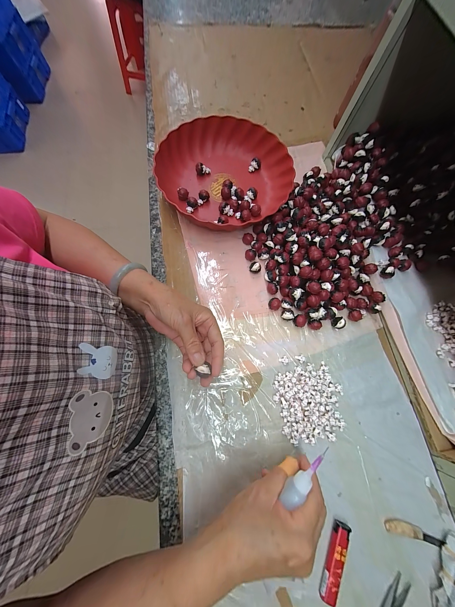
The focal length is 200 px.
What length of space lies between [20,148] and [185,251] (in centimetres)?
212.5

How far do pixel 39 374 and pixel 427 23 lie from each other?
60.7cm

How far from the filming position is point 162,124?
0.452 meters

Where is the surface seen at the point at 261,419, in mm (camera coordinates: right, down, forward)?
(49, 169, 284)

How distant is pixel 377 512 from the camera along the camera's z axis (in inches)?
10.21

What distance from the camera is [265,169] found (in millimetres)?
416

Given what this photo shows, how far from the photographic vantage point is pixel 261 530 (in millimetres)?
181

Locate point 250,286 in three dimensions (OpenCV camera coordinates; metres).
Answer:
(0.040, -0.029, 0.340)

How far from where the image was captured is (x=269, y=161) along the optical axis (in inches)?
16.07

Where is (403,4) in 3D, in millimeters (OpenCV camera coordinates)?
(233, -394, 258)

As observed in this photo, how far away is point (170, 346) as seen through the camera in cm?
30.9

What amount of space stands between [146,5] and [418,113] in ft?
2.747

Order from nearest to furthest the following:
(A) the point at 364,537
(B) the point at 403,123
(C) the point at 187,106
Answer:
(A) the point at 364,537 < (B) the point at 403,123 < (C) the point at 187,106

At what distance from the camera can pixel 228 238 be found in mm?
365

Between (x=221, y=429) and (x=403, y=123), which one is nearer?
(x=221, y=429)

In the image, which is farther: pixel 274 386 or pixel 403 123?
pixel 403 123

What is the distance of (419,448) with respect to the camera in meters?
0.285

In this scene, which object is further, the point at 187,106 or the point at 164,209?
the point at 187,106

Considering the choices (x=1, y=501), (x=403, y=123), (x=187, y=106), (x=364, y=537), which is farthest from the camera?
(x=187, y=106)

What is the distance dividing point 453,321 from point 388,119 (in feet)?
1.227

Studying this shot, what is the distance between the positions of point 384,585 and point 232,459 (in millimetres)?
231

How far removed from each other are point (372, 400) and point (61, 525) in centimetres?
38.8

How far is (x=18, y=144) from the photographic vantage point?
1446 mm
